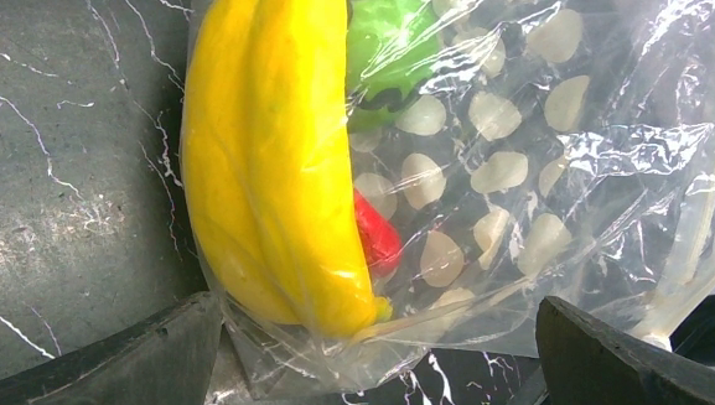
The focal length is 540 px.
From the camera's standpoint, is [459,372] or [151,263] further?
[459,372]

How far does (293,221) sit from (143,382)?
8.1 centimetres

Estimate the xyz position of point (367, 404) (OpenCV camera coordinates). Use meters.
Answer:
(0.005, 0.101, 0.260)

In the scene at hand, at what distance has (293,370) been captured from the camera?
22.9 centimetres

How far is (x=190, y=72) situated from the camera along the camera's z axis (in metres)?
0.202

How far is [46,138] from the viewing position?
20.5 cm

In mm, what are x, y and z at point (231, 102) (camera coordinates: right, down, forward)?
(-43, -34, 189)

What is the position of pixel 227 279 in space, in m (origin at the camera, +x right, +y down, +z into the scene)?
(-0.047, 0.028, 0.196)

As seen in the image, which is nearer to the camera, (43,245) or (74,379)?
(74,379)

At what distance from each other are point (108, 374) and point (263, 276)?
0.098 metres

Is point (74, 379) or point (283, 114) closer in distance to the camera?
point (74, 379)

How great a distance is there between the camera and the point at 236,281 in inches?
7.61

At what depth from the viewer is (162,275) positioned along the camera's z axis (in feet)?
0.712

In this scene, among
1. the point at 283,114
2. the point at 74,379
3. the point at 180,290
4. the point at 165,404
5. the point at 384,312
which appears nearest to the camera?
the point at 74,379

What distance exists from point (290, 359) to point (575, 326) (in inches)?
5.25

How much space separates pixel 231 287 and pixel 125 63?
10.8 cm

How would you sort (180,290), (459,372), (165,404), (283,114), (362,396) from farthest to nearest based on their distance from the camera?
(459,372) → (362,396) → (180,290) → (283,114) → (165,404)

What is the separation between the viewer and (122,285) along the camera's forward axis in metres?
0.206

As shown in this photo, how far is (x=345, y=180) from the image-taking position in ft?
0.599

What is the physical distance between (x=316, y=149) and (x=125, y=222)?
0.090m

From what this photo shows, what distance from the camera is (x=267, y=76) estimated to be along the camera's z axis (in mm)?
180

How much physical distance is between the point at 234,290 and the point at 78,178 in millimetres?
74

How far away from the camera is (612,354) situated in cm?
9.7
